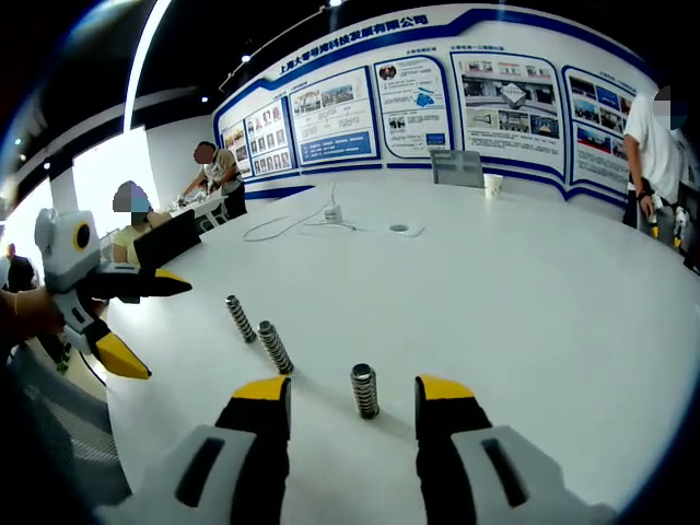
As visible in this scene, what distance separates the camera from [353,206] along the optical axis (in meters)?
0.696

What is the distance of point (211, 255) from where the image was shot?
49.9cm

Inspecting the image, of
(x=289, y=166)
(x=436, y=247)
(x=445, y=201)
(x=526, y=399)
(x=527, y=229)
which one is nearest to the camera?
(x=526, y=399)

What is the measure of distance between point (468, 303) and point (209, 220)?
7.720 ft

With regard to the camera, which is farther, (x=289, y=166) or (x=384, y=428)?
(x=289, y=166)

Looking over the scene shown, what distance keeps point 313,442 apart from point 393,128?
2375 millimetres

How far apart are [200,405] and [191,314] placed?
0.180 meters

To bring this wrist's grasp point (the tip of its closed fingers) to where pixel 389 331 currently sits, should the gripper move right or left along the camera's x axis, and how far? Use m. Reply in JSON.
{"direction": "right", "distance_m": 0.032}

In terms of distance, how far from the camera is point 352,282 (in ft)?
1.038

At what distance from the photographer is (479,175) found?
152.6cm

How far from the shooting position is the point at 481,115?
139.6 centimetres

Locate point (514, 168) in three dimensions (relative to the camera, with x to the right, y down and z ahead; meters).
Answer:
(1.374, -0.871, 1.480)

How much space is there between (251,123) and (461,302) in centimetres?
396.1

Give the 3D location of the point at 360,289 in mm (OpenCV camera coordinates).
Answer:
(8, 25, 300)

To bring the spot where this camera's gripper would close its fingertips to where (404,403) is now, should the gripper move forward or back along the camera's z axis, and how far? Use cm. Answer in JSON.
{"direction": "forward", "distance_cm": 2.9}

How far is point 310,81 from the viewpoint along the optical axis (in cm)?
202.5

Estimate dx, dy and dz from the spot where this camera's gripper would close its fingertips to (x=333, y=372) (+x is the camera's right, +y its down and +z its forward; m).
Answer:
(-0.023, 0.029, 0.064)

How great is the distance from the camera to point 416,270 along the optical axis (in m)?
0.323

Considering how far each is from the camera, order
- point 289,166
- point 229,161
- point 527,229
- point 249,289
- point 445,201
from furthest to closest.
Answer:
1. point 289,166
2. point 229,161
3. point 445,201
4. point 527,229
5. point 249,289

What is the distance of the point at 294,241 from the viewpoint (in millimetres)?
489

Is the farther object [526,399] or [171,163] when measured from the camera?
[171,163]

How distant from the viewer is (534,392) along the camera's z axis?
12.8 centimetres

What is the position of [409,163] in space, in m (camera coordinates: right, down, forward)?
(0.542, -1.048, 2.040)

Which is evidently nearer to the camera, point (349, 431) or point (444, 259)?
point (349, 431)

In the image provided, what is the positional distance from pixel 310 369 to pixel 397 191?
76.4 cm

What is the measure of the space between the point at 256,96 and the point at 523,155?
3550mm

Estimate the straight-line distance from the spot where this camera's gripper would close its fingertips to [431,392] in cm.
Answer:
5.0
